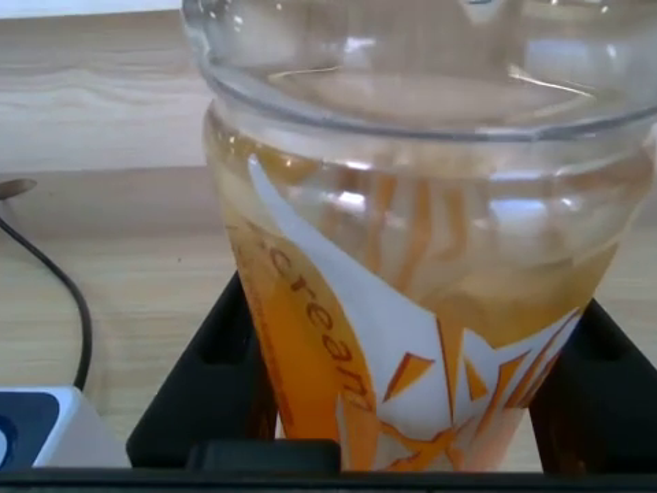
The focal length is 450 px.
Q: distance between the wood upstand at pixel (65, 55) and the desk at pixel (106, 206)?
14.2cm.
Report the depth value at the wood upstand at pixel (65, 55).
42.3cm.
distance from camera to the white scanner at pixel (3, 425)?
15.4cm.
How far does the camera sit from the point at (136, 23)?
39.6cm.
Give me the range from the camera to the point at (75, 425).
15.7cm.
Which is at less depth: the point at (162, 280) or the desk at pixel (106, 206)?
The point at (162, 280).
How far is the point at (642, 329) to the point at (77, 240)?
40.8cm.
